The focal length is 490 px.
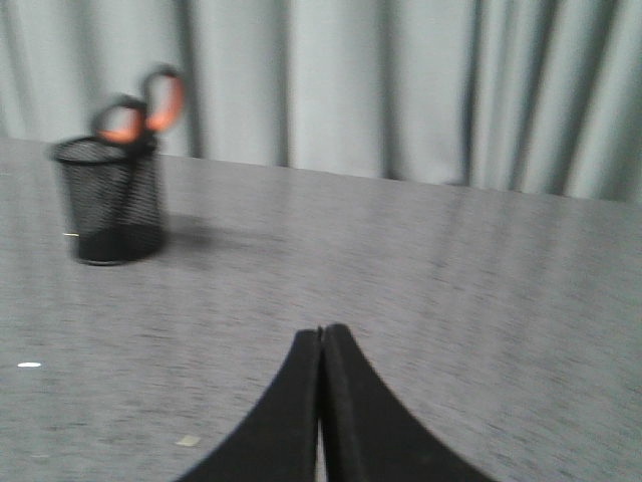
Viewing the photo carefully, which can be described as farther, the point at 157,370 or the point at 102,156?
the point at 102,156

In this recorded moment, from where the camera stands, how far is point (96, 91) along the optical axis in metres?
0.743

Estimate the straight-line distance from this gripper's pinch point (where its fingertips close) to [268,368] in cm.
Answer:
20.7

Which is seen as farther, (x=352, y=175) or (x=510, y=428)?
(x=352, y=175)

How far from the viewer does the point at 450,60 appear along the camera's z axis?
0.593 m

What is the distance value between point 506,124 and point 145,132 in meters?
0.415

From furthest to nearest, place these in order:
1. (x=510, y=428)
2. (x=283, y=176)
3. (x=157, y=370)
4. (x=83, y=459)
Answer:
1. (x=283, y=176)
2. (x=157, y=370)
3. (x=510, y=428)
4. (x=83, y=459)

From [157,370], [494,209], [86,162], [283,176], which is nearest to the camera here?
[157,370]

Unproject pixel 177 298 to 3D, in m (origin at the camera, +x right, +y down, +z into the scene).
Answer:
(-0.115, 0.053, 0.383)

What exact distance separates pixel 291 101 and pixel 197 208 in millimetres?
207

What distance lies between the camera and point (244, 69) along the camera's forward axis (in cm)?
64.0

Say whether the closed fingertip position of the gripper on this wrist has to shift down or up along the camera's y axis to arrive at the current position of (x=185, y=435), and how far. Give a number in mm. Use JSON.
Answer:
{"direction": "down", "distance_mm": 78}

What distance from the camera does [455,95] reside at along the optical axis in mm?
609

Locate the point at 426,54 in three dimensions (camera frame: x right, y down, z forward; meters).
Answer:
(0.124, -0.214, 0.601)

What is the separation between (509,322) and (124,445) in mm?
264

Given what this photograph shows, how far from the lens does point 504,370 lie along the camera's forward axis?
315mm

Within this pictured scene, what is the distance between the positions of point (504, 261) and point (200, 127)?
0.468 m

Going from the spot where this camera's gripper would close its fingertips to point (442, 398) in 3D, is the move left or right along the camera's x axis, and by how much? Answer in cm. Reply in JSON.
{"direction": "right", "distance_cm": 6.9}

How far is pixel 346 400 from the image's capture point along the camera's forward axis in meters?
0.081

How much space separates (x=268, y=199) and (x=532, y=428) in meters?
0.381

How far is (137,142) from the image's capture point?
1.259 feet

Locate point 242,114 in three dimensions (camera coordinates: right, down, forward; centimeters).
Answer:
(-11.2, -15.6, 66.6)

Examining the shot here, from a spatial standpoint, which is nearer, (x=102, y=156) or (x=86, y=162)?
(x=86, y=162)

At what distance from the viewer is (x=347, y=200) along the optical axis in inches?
22.63

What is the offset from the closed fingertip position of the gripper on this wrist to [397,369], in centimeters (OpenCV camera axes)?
(4.6, 5.6, 19.6)

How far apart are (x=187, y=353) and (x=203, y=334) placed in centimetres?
2.1

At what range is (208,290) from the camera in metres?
0.394
